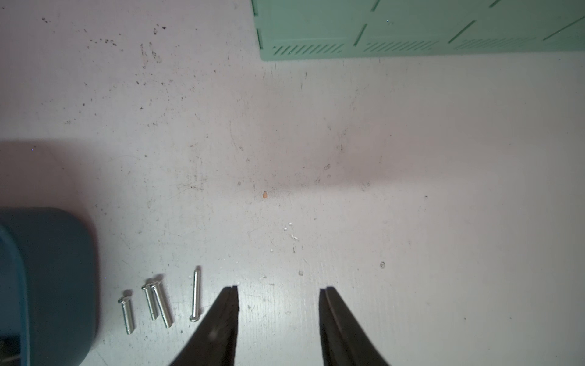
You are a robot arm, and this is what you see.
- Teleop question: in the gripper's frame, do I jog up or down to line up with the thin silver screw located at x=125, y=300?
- down
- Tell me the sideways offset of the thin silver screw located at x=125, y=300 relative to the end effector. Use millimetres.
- 150 millimetres to the left
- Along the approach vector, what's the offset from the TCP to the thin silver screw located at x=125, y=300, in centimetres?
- 6.2 centimetres
